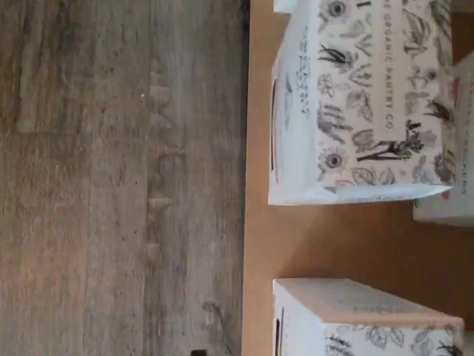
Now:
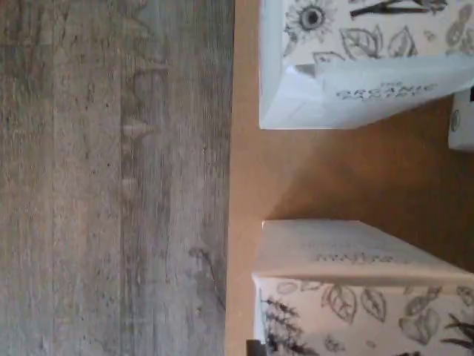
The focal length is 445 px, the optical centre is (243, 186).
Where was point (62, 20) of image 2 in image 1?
[100, 113]
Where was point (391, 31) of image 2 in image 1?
[380, 169]
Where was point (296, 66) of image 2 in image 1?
[325, 187]
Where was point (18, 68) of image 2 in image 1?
[61, 152]
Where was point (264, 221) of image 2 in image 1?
[274, 279]
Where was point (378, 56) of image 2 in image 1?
[373, 184]
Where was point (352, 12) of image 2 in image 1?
[358, 158]
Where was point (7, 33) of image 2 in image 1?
[53, 123]
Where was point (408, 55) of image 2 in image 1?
[391, 183]
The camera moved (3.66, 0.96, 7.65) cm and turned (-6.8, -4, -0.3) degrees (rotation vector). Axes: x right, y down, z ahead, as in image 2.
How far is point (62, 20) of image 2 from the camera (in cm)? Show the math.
Match in image 1: (100, 113)
Lens distortion: small
Corrected for the turn = (100, 113) rotated by (6.8, 4, 0.3) degrees = (131, 59)
Parallax in x = 131 - 62 = 69 px
Pixels from centre = 131 - 243 = -112 px
Depth = (focal length * move right - pixels from centre * move ahead) / parallax = (445 * 3.66 - (-112) * 7.65) / 69 = (1628.7 - (-856.8)) / 69 = 2485.5 / 69 = 36.0 cm
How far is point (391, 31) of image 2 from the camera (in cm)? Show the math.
Match in image 1: (380, 169)
Lens distortion: small
Corrected for the turn = (380, 169) rotated by (6.8, 4, 0.3) degrees = (417, 115)
Parallax in y = 115 - 31 = 84 px
Pixels from centre = 115 - 186 = -71 px
Depth = (focal length * move down - pixels from centre * move ahead) / parallax = (445 * 0.96 - (-71) * 7.65) / 84 = (427.2 - (-543.15)) / 84 = 970.35 / 84 = 11.6 cm
